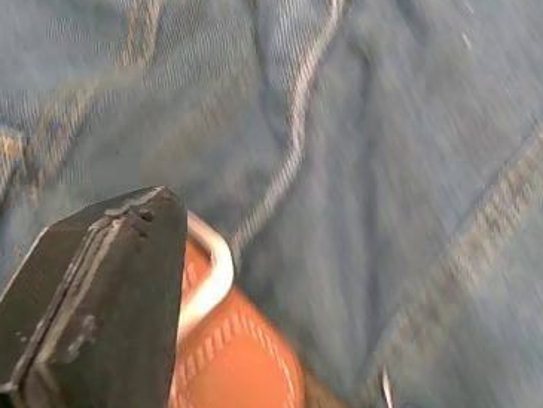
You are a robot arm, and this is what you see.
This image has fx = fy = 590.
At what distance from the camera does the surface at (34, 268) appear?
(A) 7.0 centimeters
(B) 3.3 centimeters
A
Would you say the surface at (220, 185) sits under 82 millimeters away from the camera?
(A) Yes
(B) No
B
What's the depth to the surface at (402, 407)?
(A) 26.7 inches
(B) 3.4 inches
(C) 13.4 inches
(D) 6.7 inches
D
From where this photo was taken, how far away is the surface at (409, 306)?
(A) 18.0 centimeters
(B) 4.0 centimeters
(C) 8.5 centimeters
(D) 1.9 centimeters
A
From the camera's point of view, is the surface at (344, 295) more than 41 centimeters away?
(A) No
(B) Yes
A
